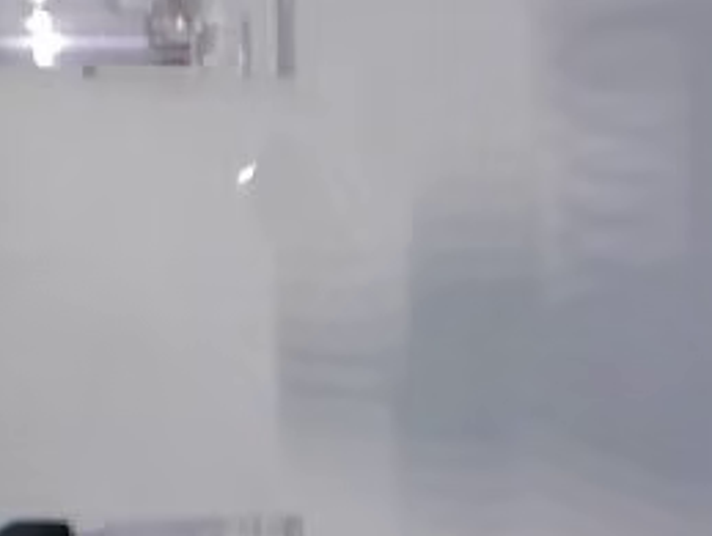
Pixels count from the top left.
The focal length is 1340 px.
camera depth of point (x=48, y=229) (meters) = 0.255
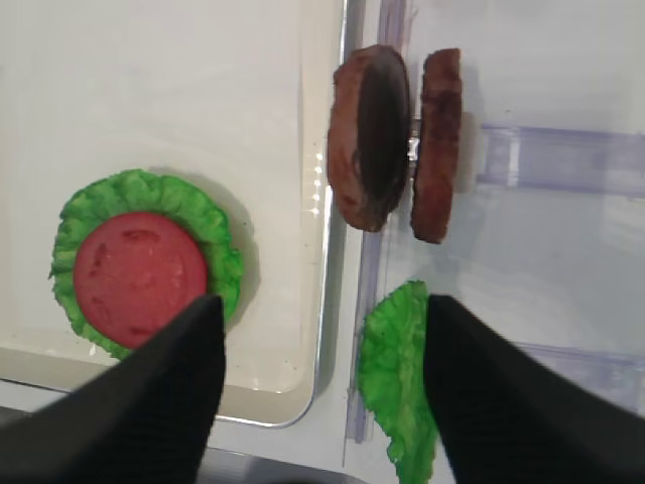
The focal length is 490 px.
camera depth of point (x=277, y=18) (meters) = 0.287
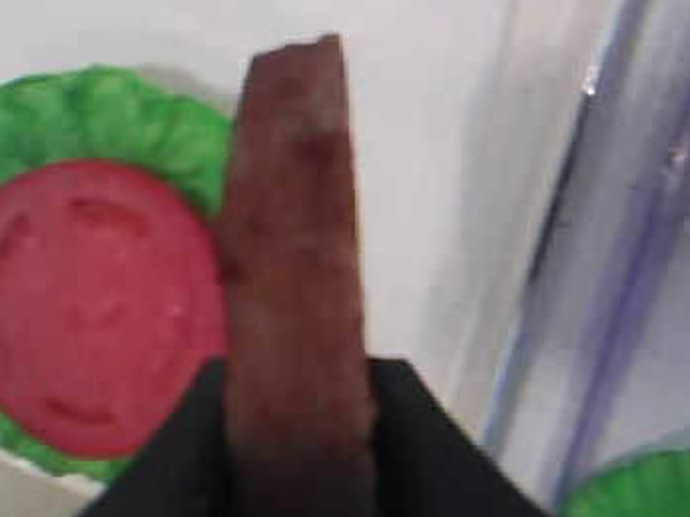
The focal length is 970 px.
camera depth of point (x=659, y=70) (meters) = 0.249
